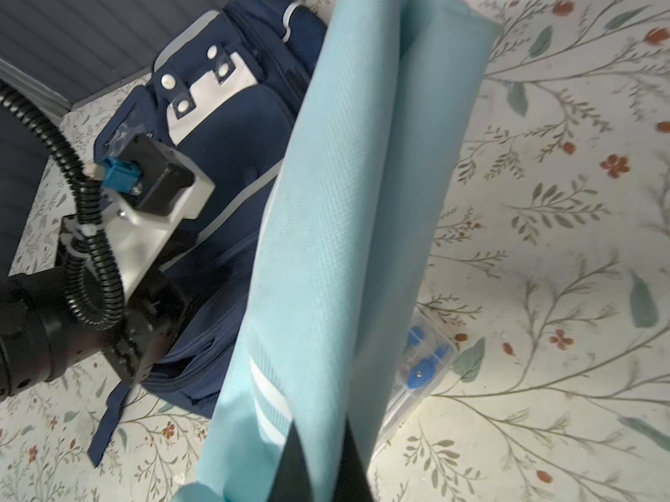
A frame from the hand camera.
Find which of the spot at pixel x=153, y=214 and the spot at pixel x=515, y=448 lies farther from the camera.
the spot at pixel x=515, y=448
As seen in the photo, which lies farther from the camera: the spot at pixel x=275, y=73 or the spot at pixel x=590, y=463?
the spot at pixel x=275, y=73
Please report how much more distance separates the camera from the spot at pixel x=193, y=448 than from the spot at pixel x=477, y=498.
103 millimetres
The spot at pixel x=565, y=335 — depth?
236 millimetres
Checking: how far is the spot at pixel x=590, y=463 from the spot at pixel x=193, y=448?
324 millimetres
